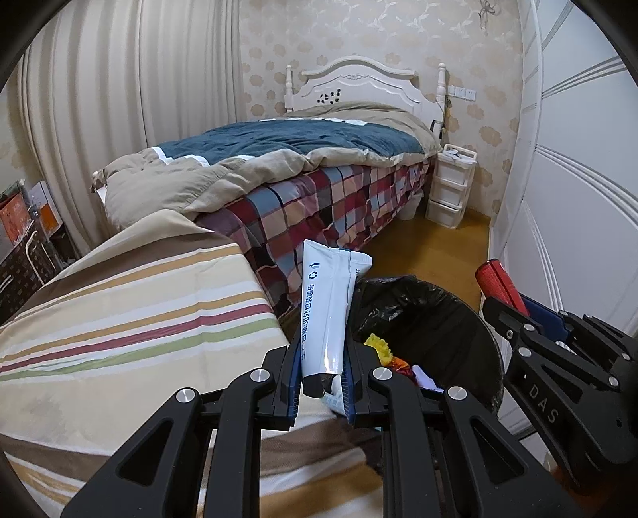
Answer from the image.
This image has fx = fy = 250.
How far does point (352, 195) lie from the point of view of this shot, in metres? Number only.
0.788

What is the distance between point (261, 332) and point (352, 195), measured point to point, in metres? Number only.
0.678

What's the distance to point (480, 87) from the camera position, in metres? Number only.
1.162

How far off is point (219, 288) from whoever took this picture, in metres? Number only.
0.243

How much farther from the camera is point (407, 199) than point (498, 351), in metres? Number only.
1.085

